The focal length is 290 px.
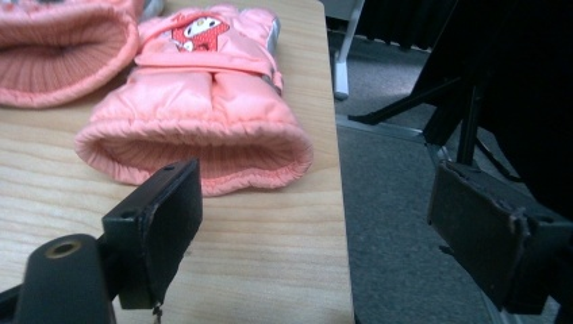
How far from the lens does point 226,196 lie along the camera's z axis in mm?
149

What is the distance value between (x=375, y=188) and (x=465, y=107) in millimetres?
466

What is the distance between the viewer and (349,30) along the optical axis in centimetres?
152.7

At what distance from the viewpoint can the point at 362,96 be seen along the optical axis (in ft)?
4.799

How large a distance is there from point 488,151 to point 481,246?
1407mm

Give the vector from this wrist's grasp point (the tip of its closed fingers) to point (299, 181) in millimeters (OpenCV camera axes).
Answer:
(-1, 2, 52)

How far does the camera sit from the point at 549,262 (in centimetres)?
6.0

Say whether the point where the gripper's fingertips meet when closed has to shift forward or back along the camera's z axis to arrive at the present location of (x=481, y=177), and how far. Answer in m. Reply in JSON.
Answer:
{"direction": "back", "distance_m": 0.031}

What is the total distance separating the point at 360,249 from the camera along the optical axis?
0.840 meters

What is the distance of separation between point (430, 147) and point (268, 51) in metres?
1.243

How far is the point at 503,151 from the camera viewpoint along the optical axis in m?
1.131

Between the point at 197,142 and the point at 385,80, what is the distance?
5.582ft

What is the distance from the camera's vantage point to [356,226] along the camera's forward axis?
35.23 inches

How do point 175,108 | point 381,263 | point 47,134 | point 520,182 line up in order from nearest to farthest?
1. point 175,108
2. point 47,134
3. point 381,263
4. point 520,182

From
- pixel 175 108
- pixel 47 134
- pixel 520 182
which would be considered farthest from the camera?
pixel 520 182

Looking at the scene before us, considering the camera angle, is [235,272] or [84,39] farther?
[84,39]

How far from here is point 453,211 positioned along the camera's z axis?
8.2cm

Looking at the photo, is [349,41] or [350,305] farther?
[349,41]

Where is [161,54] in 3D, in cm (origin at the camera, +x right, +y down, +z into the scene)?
(-6.3, -5.6, 15.0)

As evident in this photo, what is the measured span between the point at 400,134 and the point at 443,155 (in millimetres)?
193

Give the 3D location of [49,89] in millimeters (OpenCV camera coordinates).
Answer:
(-135, -42, 166)

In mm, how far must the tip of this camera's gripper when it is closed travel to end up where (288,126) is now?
27

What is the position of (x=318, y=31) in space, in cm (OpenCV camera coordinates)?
(3.8, -15.1, 33.6)

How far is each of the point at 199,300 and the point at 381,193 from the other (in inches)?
38.04

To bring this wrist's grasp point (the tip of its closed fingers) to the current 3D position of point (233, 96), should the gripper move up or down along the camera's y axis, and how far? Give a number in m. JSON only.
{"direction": "up", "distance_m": 0.037}

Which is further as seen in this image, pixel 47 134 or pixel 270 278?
pixel 47 134

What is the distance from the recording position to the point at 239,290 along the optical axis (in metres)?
0.119
